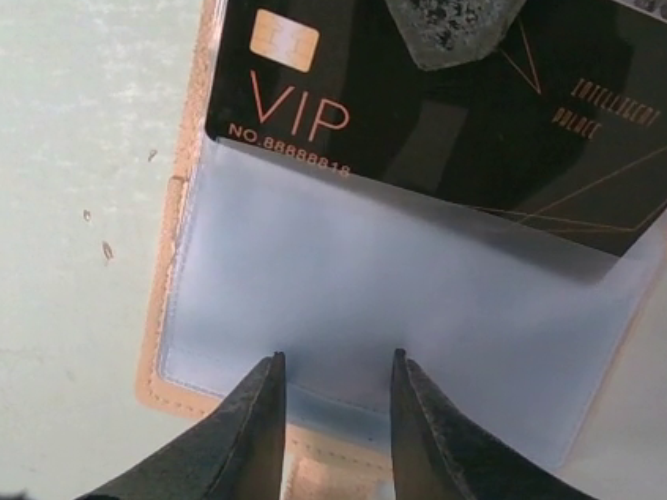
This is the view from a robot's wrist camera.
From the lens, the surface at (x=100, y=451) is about 17.2 cm away.
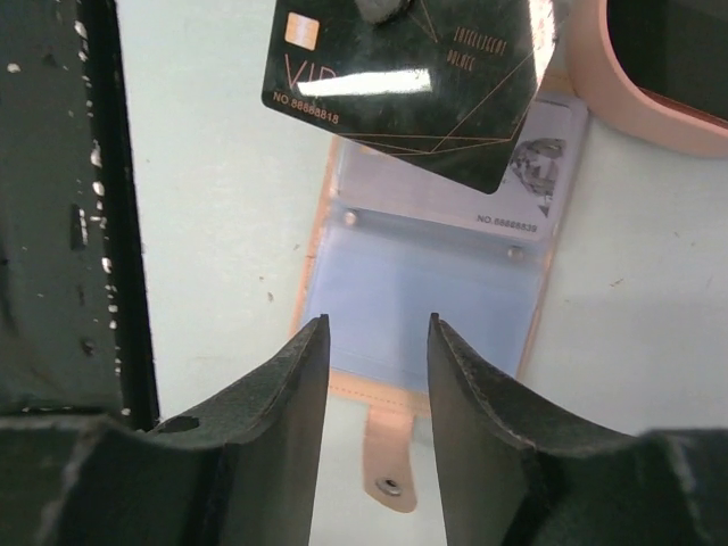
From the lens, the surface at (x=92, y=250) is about 21.9 cm away.
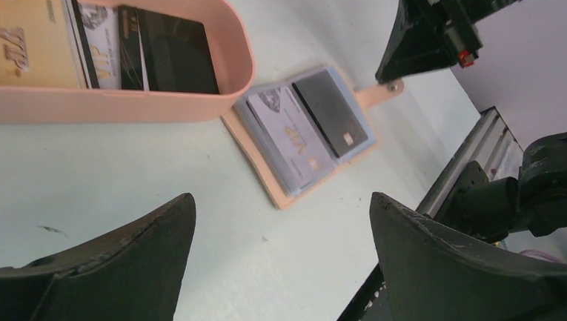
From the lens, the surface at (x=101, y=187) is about 19.5 cm away.
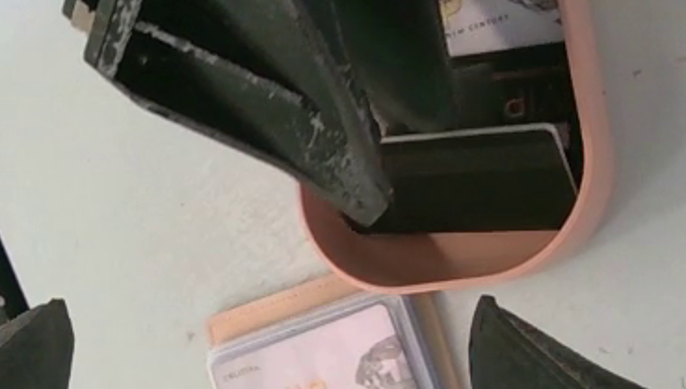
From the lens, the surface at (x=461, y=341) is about 29.5 cm away.
